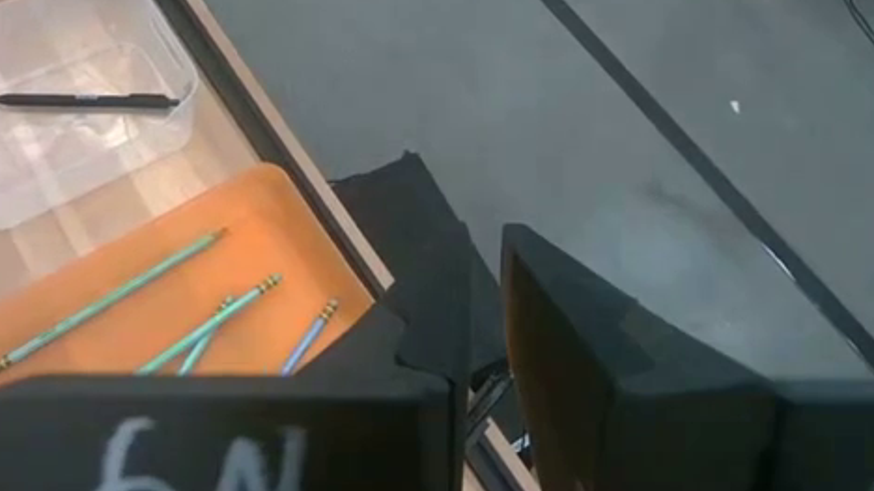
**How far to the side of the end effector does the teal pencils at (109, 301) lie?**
23.6 centimetres left

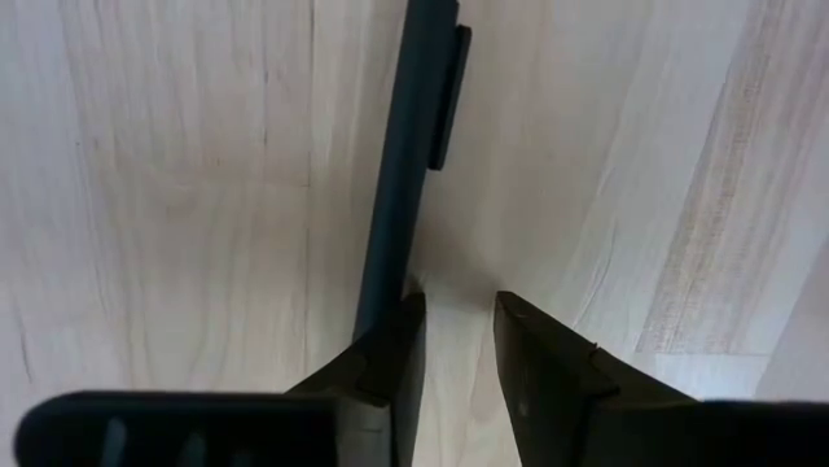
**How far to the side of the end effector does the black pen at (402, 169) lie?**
1.4 centimetres left

